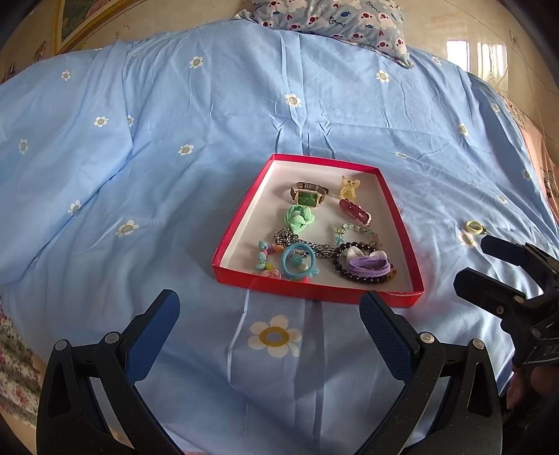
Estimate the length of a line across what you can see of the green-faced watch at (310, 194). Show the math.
True span ≈ 5.0 cm
Edge pixels: (290, 190), (324, 198)
Span in the image = √((324 − 290)² + (198 − 190)²) = 35 px
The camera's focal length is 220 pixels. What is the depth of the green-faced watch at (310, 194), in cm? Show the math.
Distance from the camera = focal length × true span / span in the image = 220 × 5.0 / 35 = 31.4 cm
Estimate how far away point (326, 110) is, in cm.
52.0
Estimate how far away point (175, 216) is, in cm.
33.8
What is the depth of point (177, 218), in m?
0.335
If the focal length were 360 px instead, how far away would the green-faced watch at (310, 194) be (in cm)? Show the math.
Distance from the camera = focal length × true span / span in the image = 360 × 5.0 / 35 = 51.4 cm
